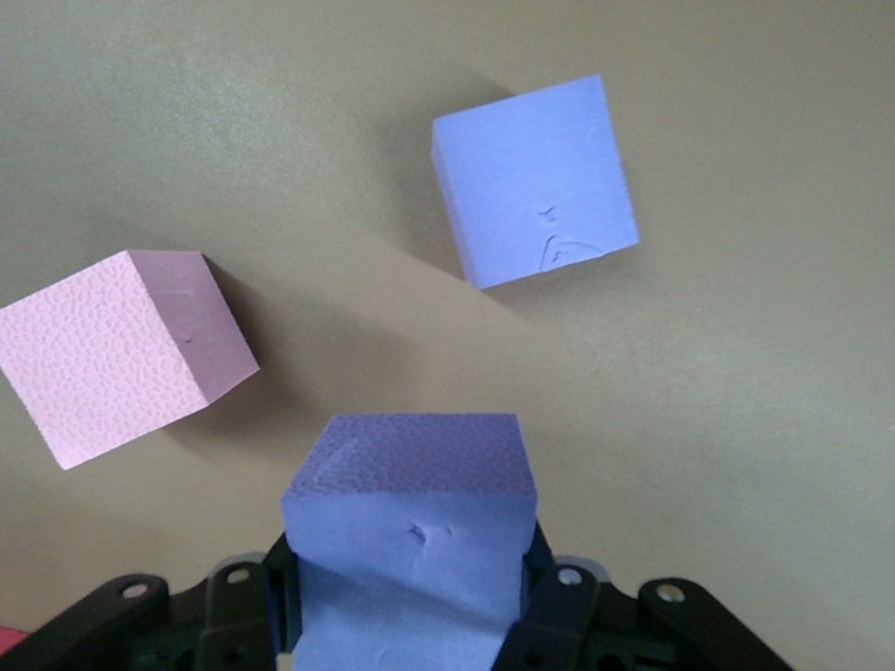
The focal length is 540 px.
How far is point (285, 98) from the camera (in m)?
0.24
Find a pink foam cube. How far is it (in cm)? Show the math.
Location: (123, 351)
Opposite edges: (83, 270), (159, 428)
Apparent span = sqrt((159 - 83)**2 + (428 - 270)**2) = 175 px
Physical span ~ 6.0 cm
Distance from the camera = focal length * physical span / apparent span = 540 * 6.0 / 175 = 18.5 cm
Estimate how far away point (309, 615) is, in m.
0.13
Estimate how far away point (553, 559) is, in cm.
12.6
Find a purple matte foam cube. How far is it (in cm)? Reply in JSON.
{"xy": [409, 537], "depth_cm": 12.3}
